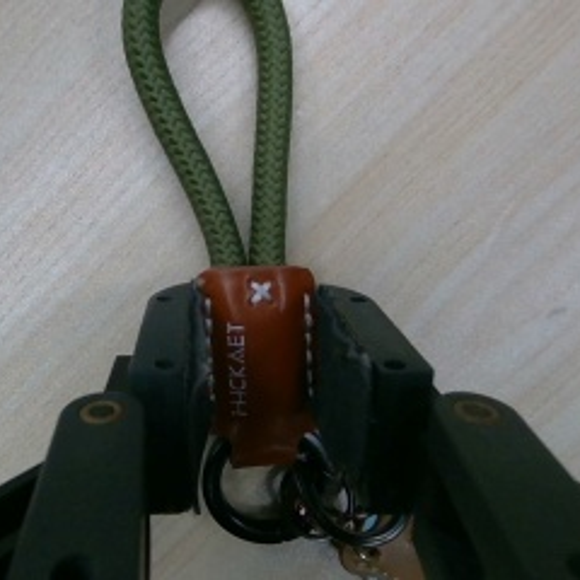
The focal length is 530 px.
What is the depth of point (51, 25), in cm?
10.8
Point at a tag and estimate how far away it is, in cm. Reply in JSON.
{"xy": [254, 296], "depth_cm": 8.8}
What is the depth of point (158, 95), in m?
0.102
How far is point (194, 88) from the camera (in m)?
0.109
